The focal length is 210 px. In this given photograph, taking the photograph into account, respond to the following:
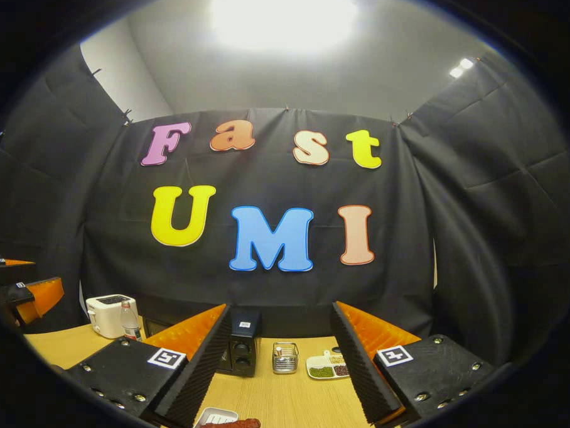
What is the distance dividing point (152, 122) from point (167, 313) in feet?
4.197

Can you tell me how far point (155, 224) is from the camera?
0.833 m

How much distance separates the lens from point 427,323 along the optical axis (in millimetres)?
646

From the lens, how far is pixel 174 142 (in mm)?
970

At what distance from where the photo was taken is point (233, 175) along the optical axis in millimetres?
924

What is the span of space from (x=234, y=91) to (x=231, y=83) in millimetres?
147

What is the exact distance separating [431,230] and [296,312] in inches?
30.60

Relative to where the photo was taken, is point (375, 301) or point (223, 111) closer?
point (375, 301)

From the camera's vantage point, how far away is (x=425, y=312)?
675 millimetres

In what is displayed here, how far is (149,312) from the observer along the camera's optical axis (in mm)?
698

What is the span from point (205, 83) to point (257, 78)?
2.151 feet

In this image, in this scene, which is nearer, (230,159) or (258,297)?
(258,297)

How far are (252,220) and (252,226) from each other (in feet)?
0.103

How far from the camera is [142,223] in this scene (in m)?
0.823

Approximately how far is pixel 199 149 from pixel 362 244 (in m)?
0.986

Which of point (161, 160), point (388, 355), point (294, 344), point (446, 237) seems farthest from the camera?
point (161, 160)

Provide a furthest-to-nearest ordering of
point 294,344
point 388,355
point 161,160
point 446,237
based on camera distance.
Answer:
point 161,160
point 446,237
point 294,344
point 388,355

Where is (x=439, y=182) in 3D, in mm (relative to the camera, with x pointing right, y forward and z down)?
(767, 775, -186)

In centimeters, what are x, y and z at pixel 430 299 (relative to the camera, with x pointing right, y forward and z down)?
(70.5, 69.6, 45.3)

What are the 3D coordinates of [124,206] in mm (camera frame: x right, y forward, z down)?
(-855, 825, -57)

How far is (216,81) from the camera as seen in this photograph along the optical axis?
1859 mm

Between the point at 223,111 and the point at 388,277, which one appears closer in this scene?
the point at 388,277

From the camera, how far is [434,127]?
0.809 metres
